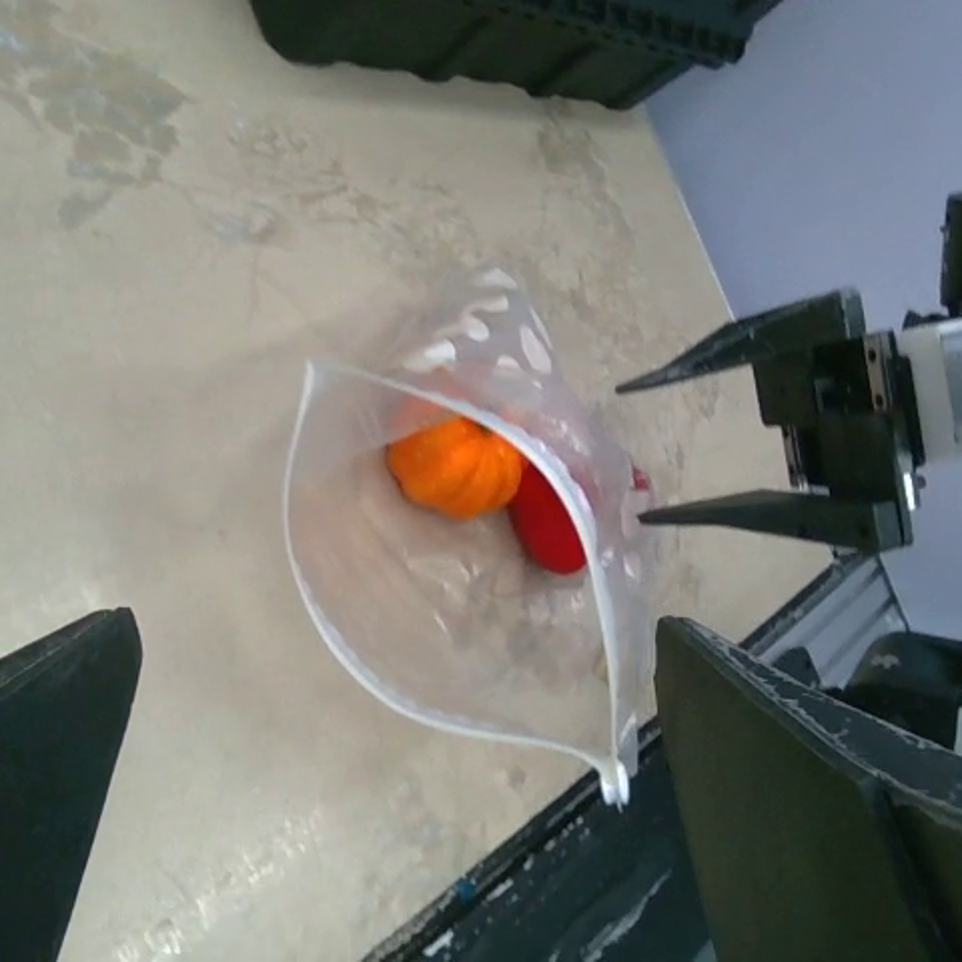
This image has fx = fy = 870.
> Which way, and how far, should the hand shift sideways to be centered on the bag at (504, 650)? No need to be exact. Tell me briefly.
Close to 0.05 m right.
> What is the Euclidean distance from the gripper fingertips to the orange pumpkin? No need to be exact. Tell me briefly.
It measures 0.30 m.
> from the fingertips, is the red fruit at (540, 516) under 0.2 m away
No
